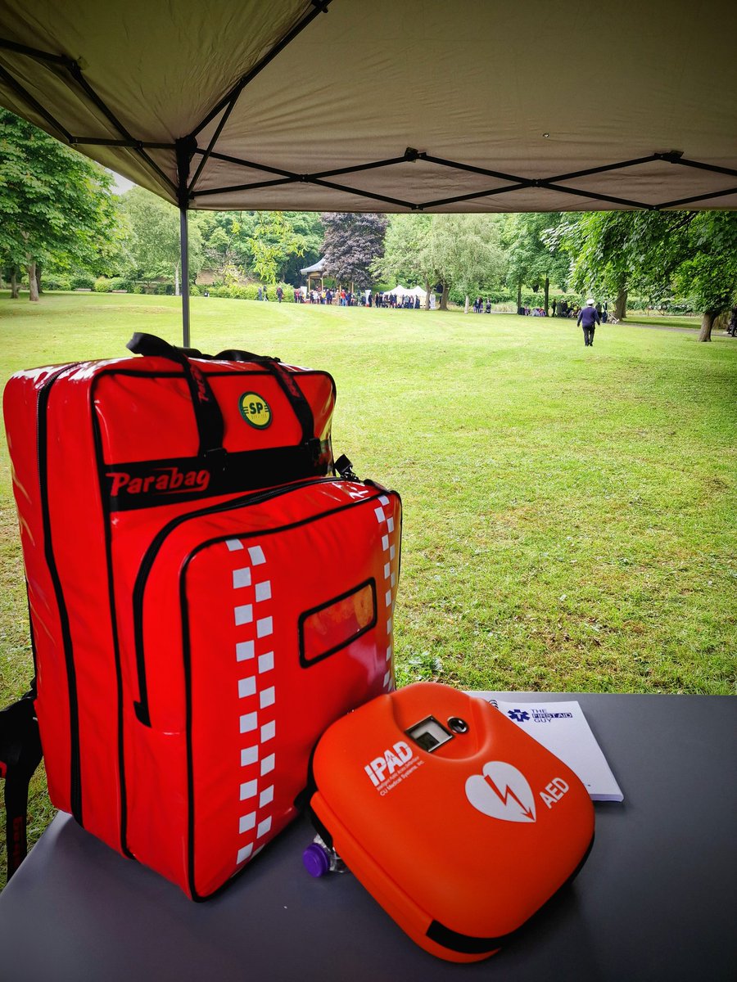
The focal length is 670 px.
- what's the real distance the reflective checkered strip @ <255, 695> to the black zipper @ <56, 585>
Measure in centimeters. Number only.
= 21.8
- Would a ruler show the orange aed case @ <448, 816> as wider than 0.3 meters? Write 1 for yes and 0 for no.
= 0
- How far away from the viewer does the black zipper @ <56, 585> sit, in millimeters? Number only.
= 633
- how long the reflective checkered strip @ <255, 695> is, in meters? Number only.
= 0.272
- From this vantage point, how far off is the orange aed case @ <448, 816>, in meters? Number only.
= 0.545
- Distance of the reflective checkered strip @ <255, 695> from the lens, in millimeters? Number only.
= 590
